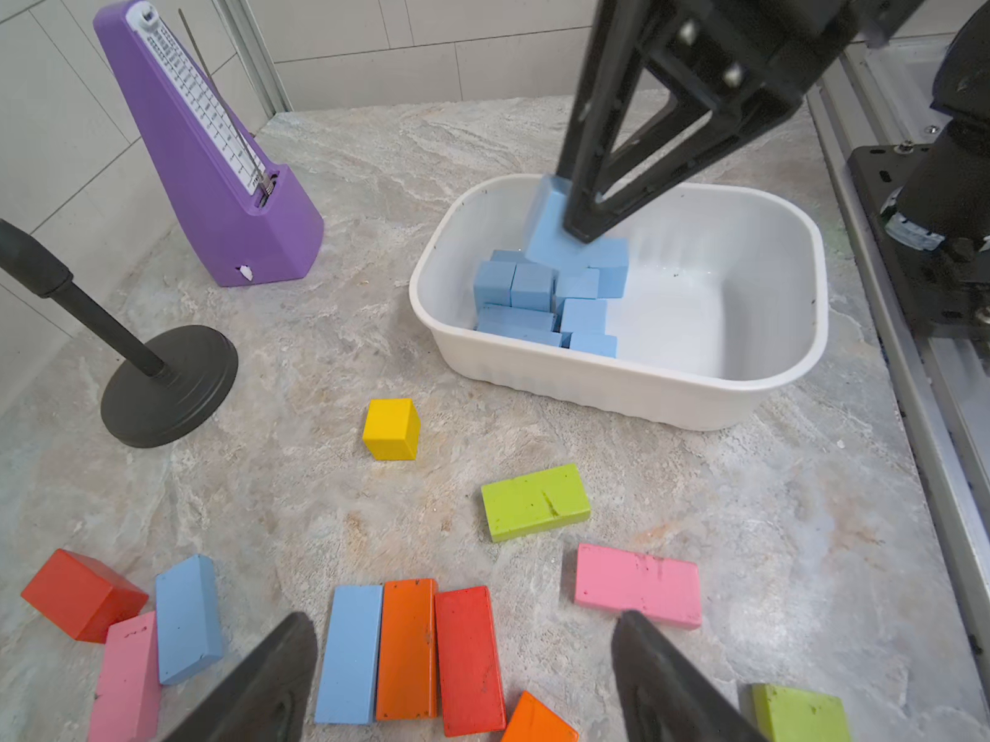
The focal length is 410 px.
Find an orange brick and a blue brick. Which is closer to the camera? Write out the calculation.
Orange brick: pixel (406, 697), depth ≈ 20.1 cm
Blue brick: pixel (187, 596), depth ≈ 24.5 cm
Compare the depths: 20.1 < 24.5
Closer to the camera: orange brick
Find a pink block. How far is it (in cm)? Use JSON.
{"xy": [625, 580], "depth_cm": 21.2}
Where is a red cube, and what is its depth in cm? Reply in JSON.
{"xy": [80, 593], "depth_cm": 24.3}
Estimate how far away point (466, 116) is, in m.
0.536
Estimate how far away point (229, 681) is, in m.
0.072
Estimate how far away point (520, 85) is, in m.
0.546
